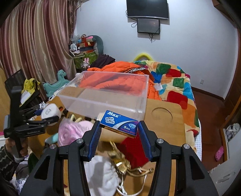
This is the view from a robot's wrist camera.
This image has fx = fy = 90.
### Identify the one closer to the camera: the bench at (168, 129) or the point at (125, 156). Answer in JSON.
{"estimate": "point at (125, 156)"}

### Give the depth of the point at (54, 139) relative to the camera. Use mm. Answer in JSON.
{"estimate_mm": 193}

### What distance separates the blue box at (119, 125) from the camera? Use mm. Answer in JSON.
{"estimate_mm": 114}

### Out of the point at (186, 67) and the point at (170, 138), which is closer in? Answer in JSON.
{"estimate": "point at (170, 138)"}

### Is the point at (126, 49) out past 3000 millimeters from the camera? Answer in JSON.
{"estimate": false}

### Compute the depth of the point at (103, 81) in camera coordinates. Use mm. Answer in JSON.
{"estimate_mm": 348}

